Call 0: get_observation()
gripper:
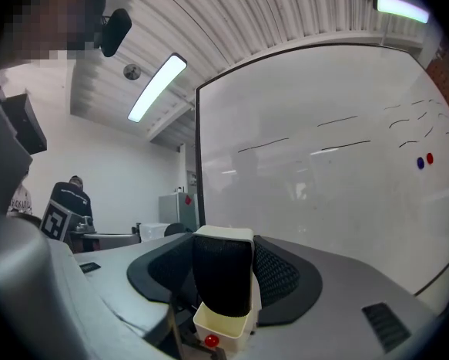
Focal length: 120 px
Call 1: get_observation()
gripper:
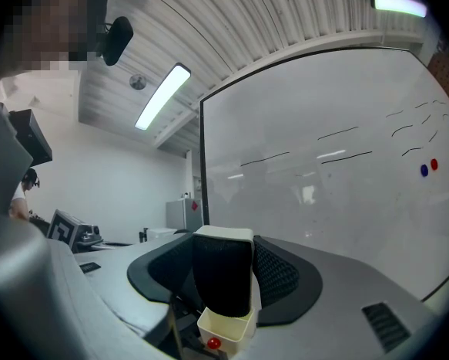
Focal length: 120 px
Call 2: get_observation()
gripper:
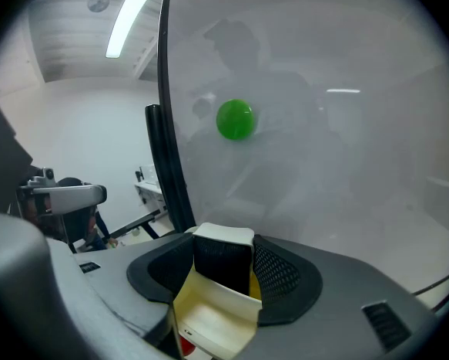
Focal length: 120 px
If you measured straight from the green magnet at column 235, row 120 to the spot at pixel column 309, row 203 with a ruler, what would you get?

In the real scene, the green magnet at column 235, row 120 and the spot at pixel column 309, row 203 are separated by 0.083 m, point to point.

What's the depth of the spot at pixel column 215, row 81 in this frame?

The depth of the spot at pixel column 215, row 81 is 0.082 m.

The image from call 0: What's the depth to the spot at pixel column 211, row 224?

The spot at pixel column 211, row 224 sits 0.307 m from the camera.

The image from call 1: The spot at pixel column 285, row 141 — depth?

Seen from the camera, the spot at pixel column 285, row 141 lies at a depth of 0.268 m.

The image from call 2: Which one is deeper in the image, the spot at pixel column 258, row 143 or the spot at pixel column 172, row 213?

Of the spot at pixel column 172, row 213 and the spot at pixel column 258, row 143, the one sitting further away is the spot at pixel column 172, row 213.

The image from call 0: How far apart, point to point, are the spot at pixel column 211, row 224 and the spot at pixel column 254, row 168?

The estimated distance from the spot at pixel column 254, row 168 to the spot at pixel column 211, row 224 is 0.187 m.

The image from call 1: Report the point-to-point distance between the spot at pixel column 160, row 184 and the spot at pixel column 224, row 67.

Measured in 3D, the distance from the spot at pixel column 160, row 184 to the spot at pixel column 224, row 67 is 2.611 m.

